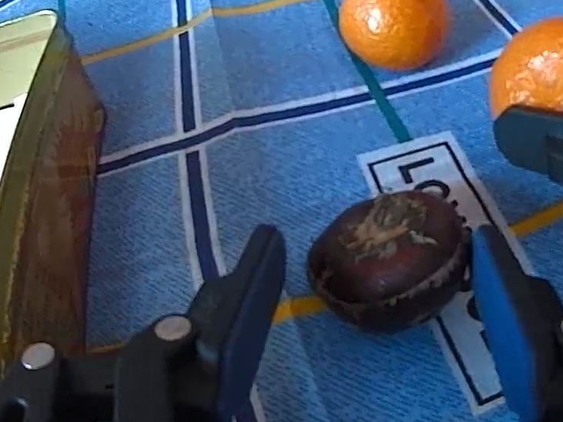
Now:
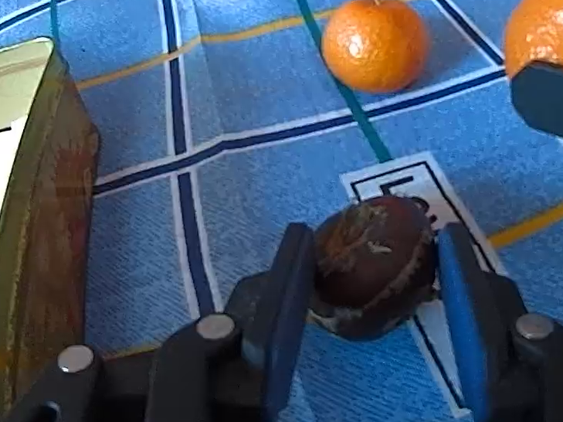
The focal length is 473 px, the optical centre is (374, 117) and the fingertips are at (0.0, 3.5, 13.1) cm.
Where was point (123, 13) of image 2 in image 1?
out of view
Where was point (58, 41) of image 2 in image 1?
[63, 15]
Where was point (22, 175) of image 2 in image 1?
[21, 154]
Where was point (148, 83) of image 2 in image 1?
[157, 57]
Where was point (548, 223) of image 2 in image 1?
out of view
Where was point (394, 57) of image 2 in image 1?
[414, 33]
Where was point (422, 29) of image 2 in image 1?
[444, 5]
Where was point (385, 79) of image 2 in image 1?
[405, 56]
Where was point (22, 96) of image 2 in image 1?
[24, 72]
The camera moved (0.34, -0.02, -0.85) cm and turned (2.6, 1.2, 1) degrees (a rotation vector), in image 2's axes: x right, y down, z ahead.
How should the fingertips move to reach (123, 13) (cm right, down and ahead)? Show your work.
In image 1: out of view, so can't triangulate
Estimated depth ≈ 24.9 cm
Right of the camera ≈ -15.0 cm
Down from the camera ≈ -6.2 cm
From the fingertips = (right, down, depth) − fingertips = (-15.0, -6.2, 24.9) − (0.0, 3.5, 13.1) = (-15.0, -9.7, 11.8) cm
If I closed now, would that point be between the fingertips? no
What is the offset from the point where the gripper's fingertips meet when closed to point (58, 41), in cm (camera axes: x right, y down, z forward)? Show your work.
In image 1: (63, 15)
Lens distortion: too large to triangulate
Estimated depth ≈ 23.9 cm
Right of the camera ≈ -19.3 cm
Down from the camera ≈ -4.7 cm
From the fingertips = (right, down, depth) − fingertips = (-19.3, -4.7, 23.9) − (0.0, 3.5, 13.1) = (-19.3, -8.2, 10.8) cm
If I closed now, would that point be between the fingertips? no
